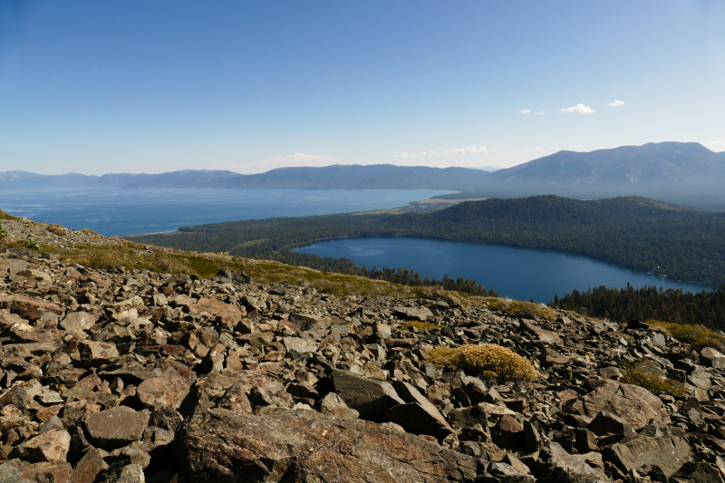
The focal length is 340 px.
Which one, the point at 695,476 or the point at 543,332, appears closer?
the point at 695,476

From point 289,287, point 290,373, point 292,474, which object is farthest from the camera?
point 289,287

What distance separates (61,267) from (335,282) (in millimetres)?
36267

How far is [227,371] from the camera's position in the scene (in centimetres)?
993

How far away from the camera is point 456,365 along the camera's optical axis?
47.1 ft

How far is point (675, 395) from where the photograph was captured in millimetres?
13625

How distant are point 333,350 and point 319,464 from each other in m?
7.71

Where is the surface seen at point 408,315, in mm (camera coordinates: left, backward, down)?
(-3442, -25625, 5590)

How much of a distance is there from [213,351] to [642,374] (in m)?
17.8

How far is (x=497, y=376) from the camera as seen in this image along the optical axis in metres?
13.7

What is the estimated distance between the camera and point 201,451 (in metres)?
6.07

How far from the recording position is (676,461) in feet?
28.6

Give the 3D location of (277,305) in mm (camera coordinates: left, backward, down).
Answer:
(5390, -21672, 4093)

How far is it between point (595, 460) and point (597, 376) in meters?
8.47

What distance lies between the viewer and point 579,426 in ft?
34.6

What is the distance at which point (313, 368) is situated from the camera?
11.6 meters

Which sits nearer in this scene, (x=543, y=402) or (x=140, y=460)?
(x=140, y=460)

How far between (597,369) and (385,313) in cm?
1370

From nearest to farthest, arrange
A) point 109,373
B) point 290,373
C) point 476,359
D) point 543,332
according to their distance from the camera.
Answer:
point 109,373 < point 290,373 < point 476,359 < point 543,332

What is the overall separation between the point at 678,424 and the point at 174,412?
15194 mm

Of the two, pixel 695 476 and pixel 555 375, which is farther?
pixel 555 375

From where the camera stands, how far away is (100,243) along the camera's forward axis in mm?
51344

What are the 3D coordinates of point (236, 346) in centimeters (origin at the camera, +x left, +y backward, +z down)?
(463, -1258, 388)
